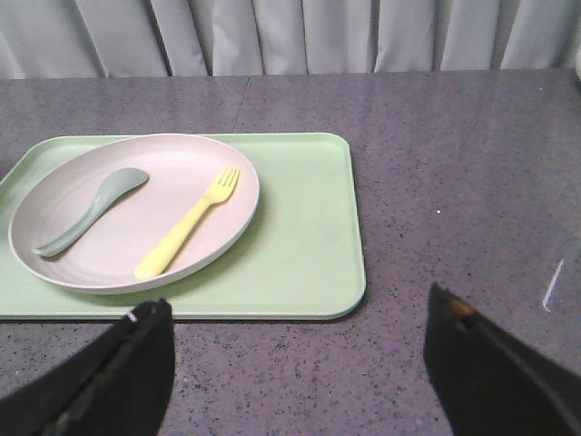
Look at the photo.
[request] For the spoon at <125, 179>, what's the left/right correction for the gripper (centimetres)? A rough figure will do. Return JSON. Count right as positive.
[reply] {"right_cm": -17}
[request] Sighting down the gripper, is the fork at <219, 193> within 5 centimetres of that line? Return JSON.
[reply] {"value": false}
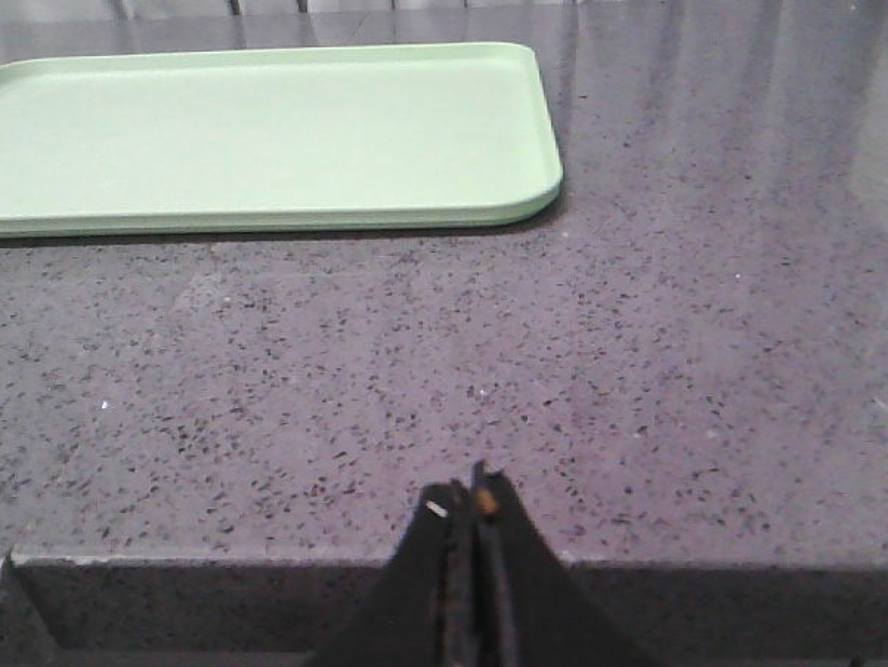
[request] Sighting down the gripper, is the tray at <467, 104> within 3 centimetres of that line? Return JSON.
[reply] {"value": false}
